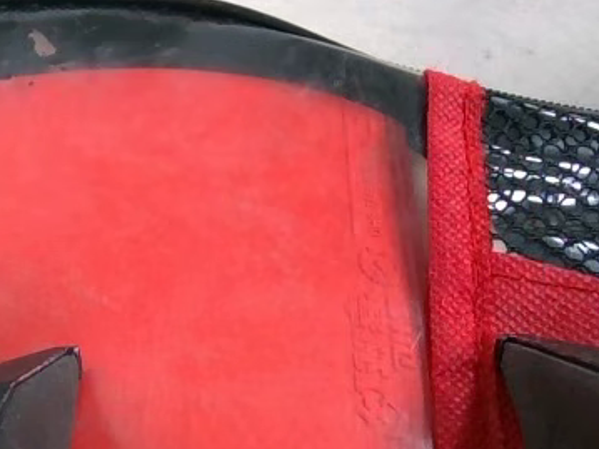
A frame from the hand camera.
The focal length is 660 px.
Measure how far the point at (434, 45) and the case at (556, 306) are from each other. In millimeters, please. Tell me briefly.
Approximately 89 millimetres.
checking depth order, the case at (556, 306) or the point at (434, 45) nearer the camera? Tell me briefly.
It's the case at (556, 306).
Compute the norm of the vector from the point at (216, 361) to the point at (44, 166). In millimeters, please. Tell me briefly.
Just about 51 millimetres.
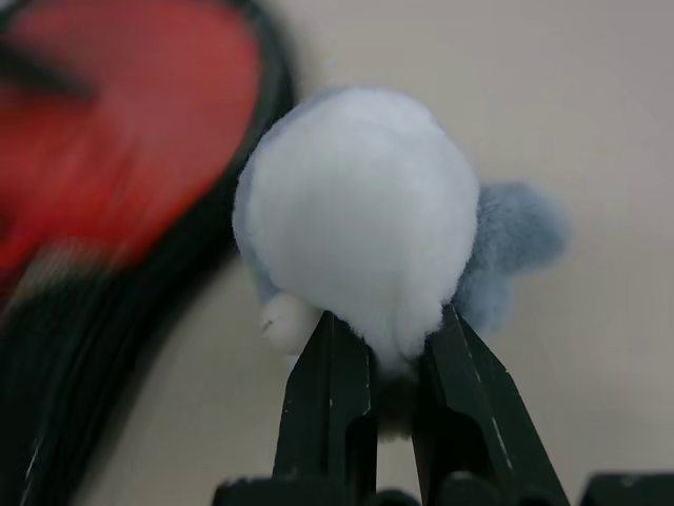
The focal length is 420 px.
Measure how far the point at (286, 406) and the point at (325, 338) are from each other. In millimeters, please. Tell me briefly.
Approximately 12 millimetres.
Compute the norm of the vector from the point at (264, 205) to the fluffy white-grey ball at (363, 226). In millimeters, please. Tell me briefly.
Just about 19 millimetres.
